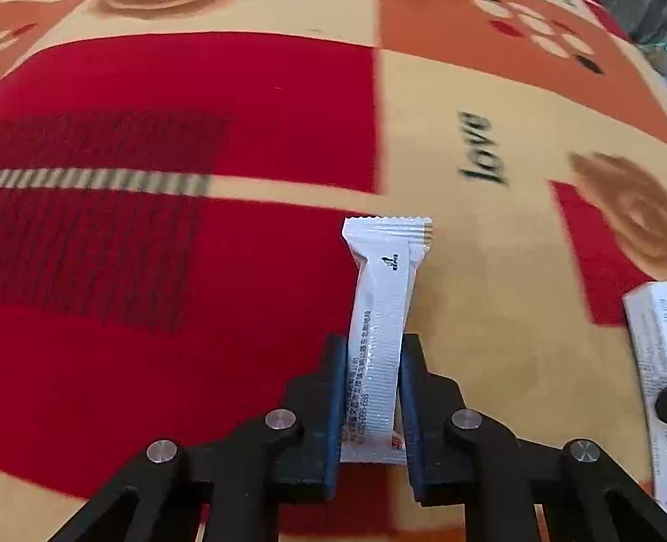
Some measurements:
- At what distance from the camera does the patterned blanket near (125, 233) appear in mm? A rough figure will do. Answer in JSON.
- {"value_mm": 142}
- From where this photo was taken, how far away is the white snack wrapper near (386, 309) in mm? A rough figure will do. Answer in JSON.
- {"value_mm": 108}
- Of the two, the spot at pixel (367, 26) and the spot at pixel (634, 27), which is closest to the camera? Answer in JSON.
- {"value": "spot at pixel (367, 26)"}
- Judging by depth only, is the spot at pixel (569, 207) nearer to the viewer than the spot at pixel (232, 188)? Answer in JSON.
- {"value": false}
- Tell me which of the spot at pixel (102, 359) and the spot at pixel (211, 194) sits nearer to the lens. Answer in JSON.
- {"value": "spot at pixel (102, 359)"}
- I'd like the distance from the camera to the spot at pixel (222, 235). Give it in mm. A rough figure will do. Answer in JSON.
- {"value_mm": 148}
